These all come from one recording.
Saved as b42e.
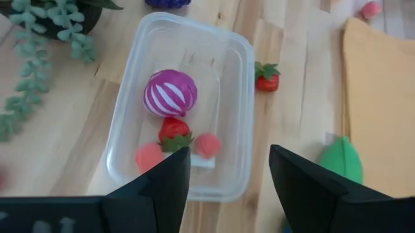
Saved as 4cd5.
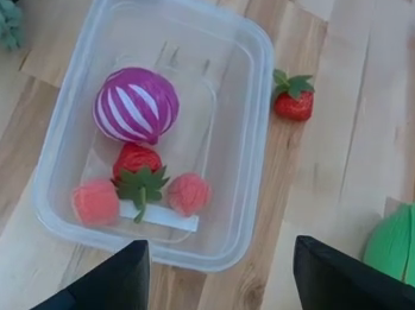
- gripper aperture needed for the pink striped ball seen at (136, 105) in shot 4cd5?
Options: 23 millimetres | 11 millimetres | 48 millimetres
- 48 millimetres
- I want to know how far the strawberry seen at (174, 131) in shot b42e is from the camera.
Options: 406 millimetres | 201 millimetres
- 201 millimetres
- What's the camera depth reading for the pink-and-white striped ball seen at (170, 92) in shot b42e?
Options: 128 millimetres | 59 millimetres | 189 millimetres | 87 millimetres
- 189 millimetres
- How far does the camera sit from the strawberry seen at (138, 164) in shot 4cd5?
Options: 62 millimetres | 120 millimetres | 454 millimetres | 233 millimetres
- 233 millimetres
